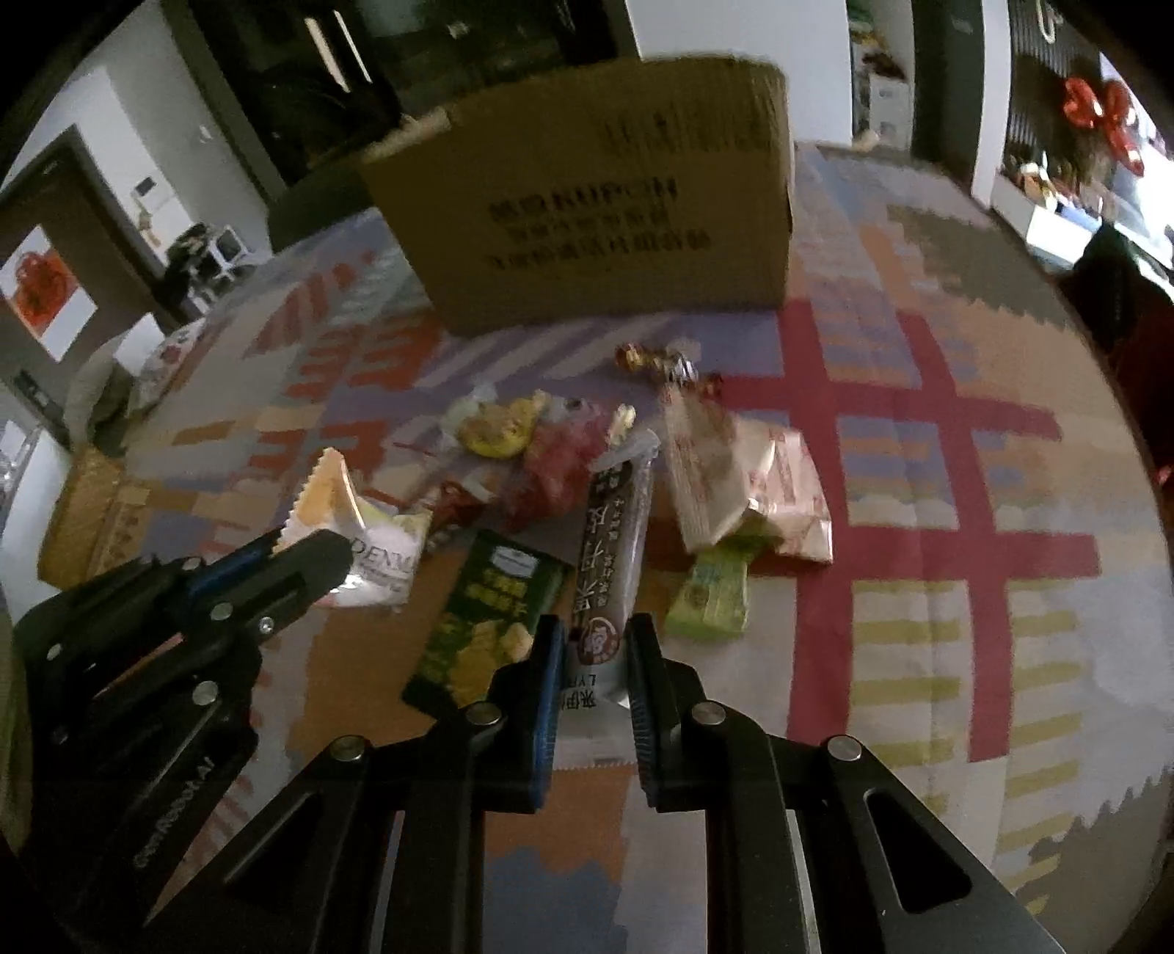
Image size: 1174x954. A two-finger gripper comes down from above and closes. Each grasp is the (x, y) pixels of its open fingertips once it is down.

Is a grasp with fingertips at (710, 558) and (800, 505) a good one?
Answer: No

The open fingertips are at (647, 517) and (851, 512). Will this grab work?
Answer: Yes

